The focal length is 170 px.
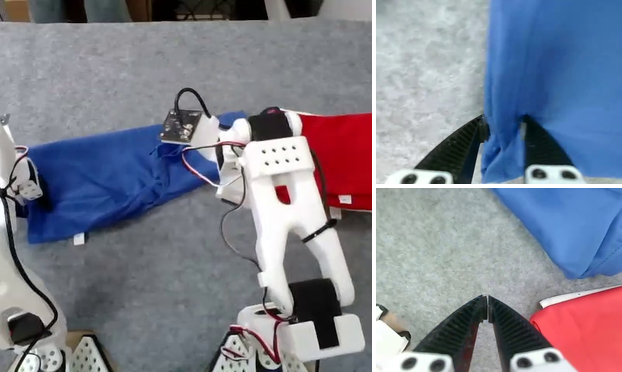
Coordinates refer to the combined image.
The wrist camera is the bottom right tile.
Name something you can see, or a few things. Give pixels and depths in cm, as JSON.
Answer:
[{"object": "blue shirt", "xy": [568, 222], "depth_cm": 16.3}]

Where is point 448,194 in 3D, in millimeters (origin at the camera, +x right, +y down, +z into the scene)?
(-46, -79, 167)

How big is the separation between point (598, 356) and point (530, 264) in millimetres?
159

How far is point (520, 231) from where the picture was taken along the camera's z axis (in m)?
0.183

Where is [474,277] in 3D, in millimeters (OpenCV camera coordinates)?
(-27, -1, 204)

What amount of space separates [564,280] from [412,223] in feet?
0.591

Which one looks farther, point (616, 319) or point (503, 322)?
point (616, 319)

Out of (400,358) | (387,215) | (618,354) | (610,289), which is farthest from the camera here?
(618,354)

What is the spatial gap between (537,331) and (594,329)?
14.9cm

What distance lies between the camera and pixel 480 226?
18.0 cm

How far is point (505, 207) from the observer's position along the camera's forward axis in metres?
0.173

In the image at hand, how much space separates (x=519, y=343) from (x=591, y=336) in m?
0.167

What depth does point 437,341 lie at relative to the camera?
8.7 cm

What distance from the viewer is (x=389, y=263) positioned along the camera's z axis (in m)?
0.192

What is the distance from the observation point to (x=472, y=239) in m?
0.185

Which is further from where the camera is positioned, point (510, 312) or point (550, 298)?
point (550, 298)

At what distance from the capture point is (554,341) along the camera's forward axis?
0.626 feet

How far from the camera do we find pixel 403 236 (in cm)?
18.1
